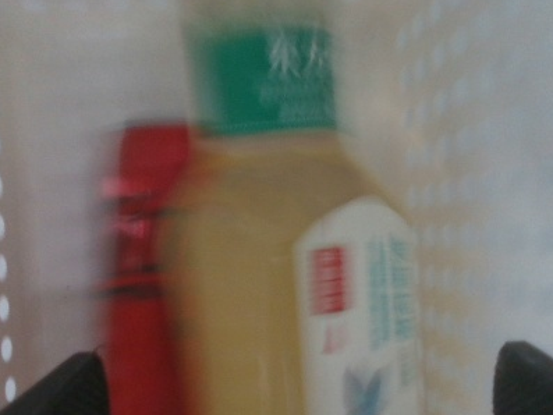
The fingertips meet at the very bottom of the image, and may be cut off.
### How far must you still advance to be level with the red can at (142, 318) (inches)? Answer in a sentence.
The forward distance from the fingertips along the tool axis to the red can at (142, 318) is 3.9 inches.

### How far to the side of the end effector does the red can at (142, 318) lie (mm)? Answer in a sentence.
Centering the tool tip on the red can at (142, 318) calls for a sideways translation of 52 millimeters to the left.

